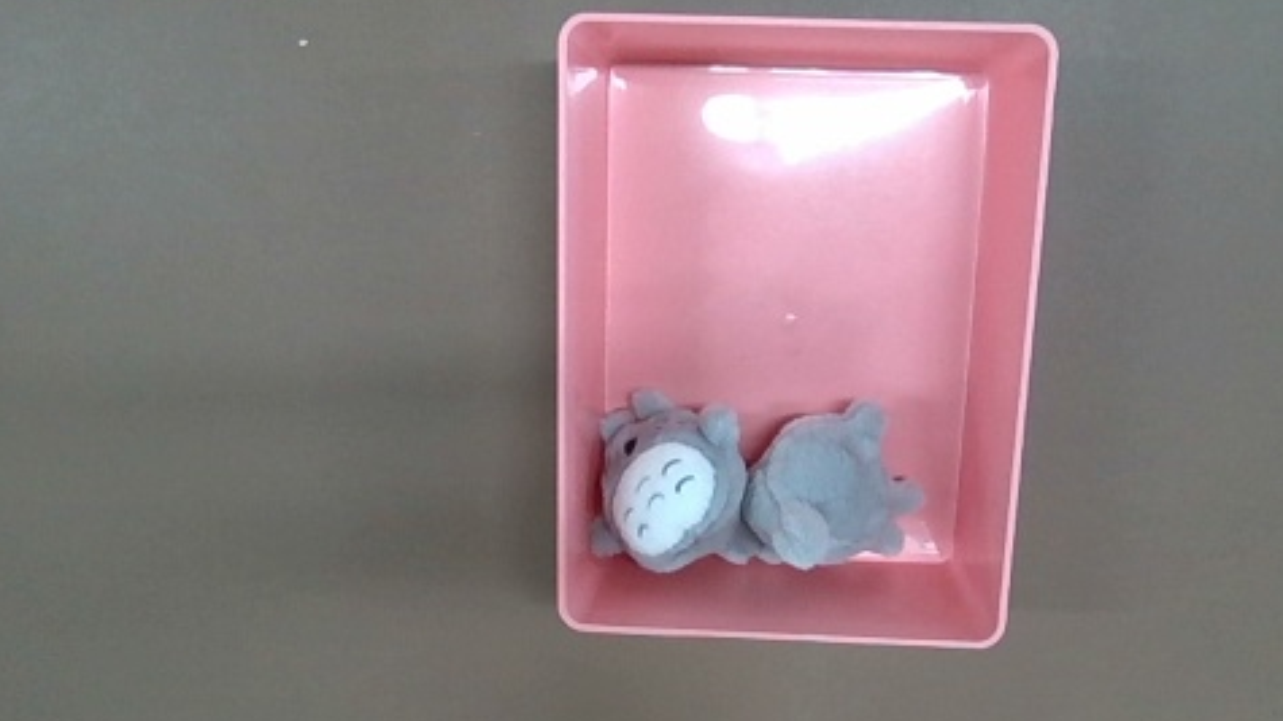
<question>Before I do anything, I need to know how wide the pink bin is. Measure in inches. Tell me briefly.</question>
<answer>Just about 9.6in.</answer>
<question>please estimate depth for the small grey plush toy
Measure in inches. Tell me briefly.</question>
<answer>About 22.7in.</answer>
